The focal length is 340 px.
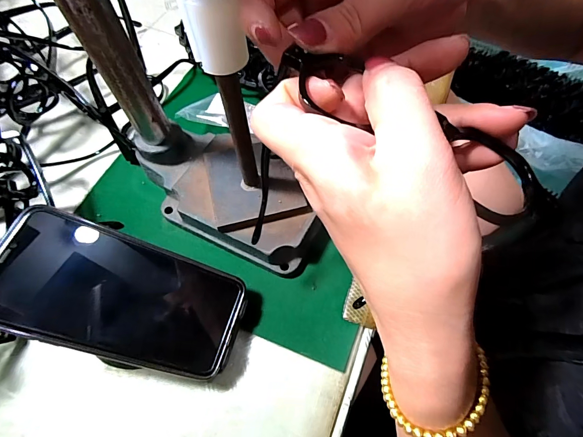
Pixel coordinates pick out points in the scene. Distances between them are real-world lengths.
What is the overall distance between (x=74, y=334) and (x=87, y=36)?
190mm

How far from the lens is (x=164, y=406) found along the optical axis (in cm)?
26.3

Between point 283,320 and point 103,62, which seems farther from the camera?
point 283,320

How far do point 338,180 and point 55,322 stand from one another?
0.212 metres

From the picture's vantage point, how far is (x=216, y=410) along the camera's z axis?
0.260 m

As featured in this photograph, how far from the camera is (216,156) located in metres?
0.320

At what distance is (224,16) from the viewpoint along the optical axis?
0.534 ft

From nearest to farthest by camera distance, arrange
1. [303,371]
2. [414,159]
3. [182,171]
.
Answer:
[414,159] < [303,371] < [182,171]

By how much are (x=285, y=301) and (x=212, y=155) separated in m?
0.150

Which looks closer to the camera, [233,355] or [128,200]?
[233,355]

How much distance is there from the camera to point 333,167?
0.119 m

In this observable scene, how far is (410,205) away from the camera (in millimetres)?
109

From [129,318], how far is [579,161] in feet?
1.982

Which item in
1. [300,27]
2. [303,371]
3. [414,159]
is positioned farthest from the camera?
[303,371]

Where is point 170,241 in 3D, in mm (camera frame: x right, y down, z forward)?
(-112, 21, 326)

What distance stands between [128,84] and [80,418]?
252mm

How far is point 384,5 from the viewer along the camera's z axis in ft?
0.485

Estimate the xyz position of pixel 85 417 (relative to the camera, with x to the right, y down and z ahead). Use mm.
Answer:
(-151, 148, 263)

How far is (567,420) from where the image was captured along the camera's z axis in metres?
0.176

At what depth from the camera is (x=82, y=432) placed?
0.258 meters

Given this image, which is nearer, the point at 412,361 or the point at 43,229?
the point at 412,361

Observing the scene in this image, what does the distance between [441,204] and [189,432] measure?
0.826 ft

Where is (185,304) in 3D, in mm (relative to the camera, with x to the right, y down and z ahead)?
(-78, 64, 256)
